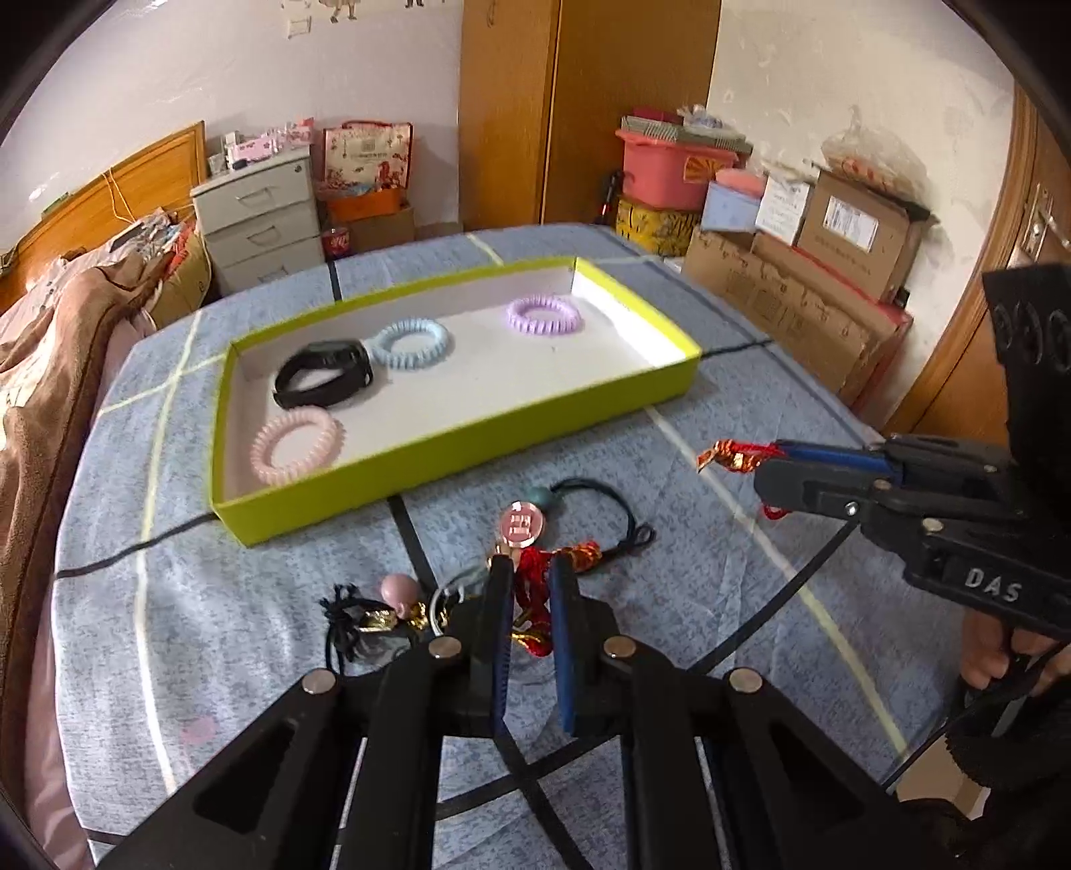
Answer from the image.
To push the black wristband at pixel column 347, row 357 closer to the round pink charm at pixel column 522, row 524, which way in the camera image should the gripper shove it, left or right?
right
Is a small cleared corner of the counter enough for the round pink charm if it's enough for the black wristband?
yes
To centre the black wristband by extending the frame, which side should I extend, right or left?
left
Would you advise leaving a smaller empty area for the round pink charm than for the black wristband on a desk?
yes
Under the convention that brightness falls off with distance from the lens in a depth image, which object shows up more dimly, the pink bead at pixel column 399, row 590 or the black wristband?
the black wristband
